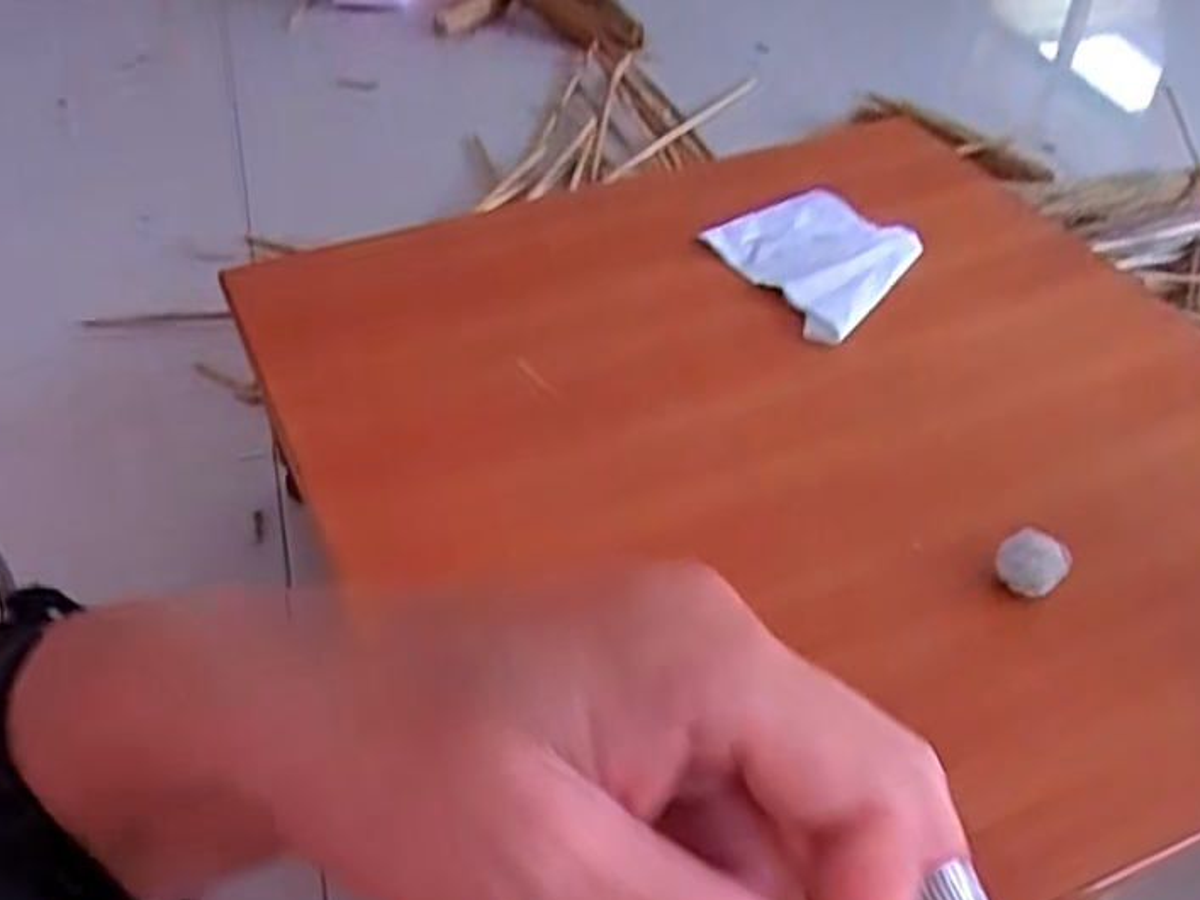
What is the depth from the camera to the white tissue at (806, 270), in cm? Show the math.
Edge pixels: (711, 227), (839, 345)
Physical size across the line of sight ~ 14.9 cm
Size in the image = sqrt((839 - 711)**2 + (345 - 227)**2) = 174 px
Focal length ~ 1120 px
Depth = focal length * physical size / size in the image = 1120 * 14.9 / 174 = 95.9 cm
